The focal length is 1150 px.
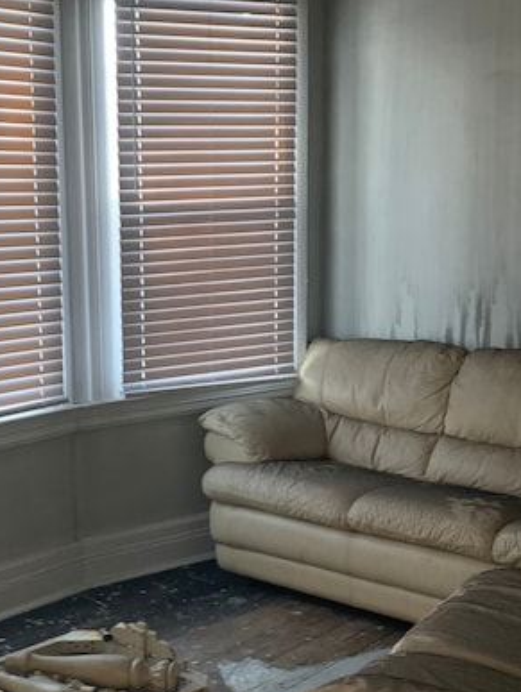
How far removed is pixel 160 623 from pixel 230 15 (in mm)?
2561

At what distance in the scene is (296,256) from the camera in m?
5.34

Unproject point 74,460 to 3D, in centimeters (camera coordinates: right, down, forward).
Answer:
(-75, 46, 460)

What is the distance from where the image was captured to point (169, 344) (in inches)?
193

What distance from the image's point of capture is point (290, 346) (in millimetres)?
5352

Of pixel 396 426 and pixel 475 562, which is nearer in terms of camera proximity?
pixel 475 562

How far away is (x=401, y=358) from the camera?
4.85 meters

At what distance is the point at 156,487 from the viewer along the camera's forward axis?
4.89 meters

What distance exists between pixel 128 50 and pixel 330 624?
7.82 feet

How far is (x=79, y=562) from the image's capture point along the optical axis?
460 centimetres

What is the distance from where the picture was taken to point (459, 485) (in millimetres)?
4429

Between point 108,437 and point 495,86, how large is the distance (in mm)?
2140

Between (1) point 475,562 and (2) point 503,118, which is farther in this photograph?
(2) point 503,118

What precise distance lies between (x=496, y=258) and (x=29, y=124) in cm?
199

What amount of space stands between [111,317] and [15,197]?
0.68m

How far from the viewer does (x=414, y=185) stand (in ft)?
16.8

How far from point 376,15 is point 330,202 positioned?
33.5 inches

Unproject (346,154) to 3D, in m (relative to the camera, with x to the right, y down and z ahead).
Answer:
(0.39, -0.88, 5.36)

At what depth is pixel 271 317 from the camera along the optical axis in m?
5.28

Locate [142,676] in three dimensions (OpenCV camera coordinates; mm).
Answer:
(-342, 960, 3282)

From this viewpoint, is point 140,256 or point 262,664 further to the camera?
point 140,256
